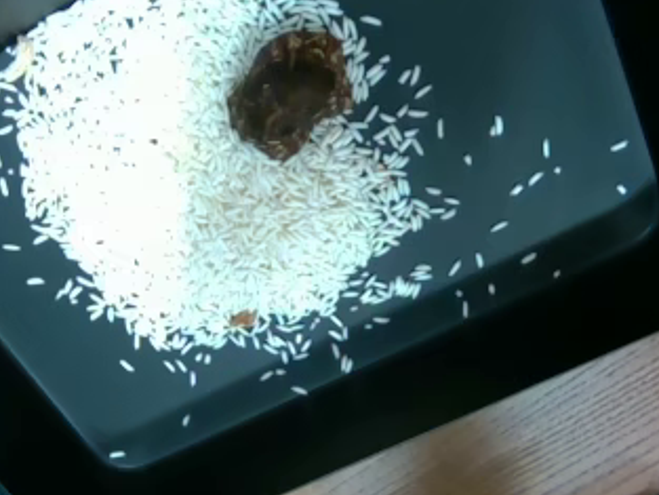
[INFO] pixel x=131, y=194 depth value: 24.0 cm
[INFO] pixel x=24, y=270 depth value: 25.0 cm
[INFO] pixel x=127, y=363 depth value: 26.8 cm
[INFO] pixel x=89, y=327 depth value: 26.1 cm
[INFO] pixel x=87, y=424 depth value: 27.9 cm
[INFO] pixel x=209, y=148 depth value: 23.3 cm
